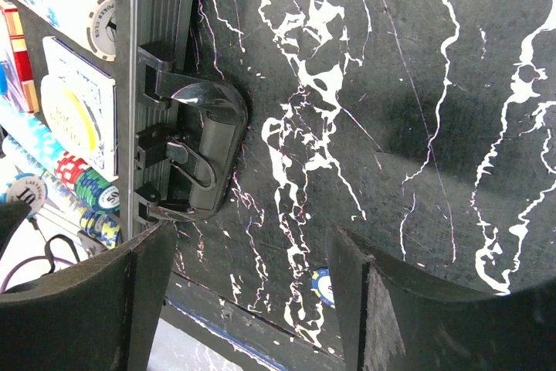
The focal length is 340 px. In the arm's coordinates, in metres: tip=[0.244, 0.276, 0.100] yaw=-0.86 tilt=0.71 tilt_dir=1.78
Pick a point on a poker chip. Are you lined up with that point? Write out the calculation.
Poker chip: at (321, 282)
Spot straight below the gripper: (333, 159)
Error right in the image ≈ 0.002 m
Error up in the image ≈ -0.107 m
Image right, in the arm's axes = (cos(yaw), sin(yaw)) = (cos(-0.86), sin(-0.86)) = (0.652, -0.758)
Image up, in the arm's axes = (-sin(yaw), cos(yaw)) = (0.758, 0.652)
Move = error right · image right + error up · image up = 0.002 · (0.652, -0.758) + (-0.107) · (0.758, 0.652) = (-0.080, -0.071) m
Goal = tip + move = (0.244, 0.276) + (-0.080, -0.071) = (0.164, 0.205) m
Length of the move = √((-0.080)² + (-0.071)²) = 0.107 m
Lined up (within 0.02 m)? 0.107 ≥ 0.02, so no
